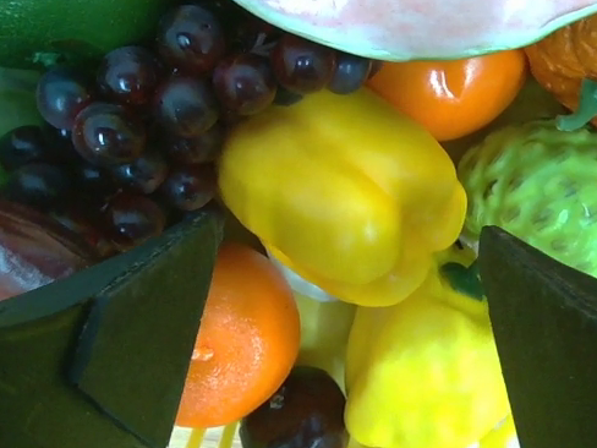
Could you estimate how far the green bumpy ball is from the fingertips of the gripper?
Something like 3.2 inches.
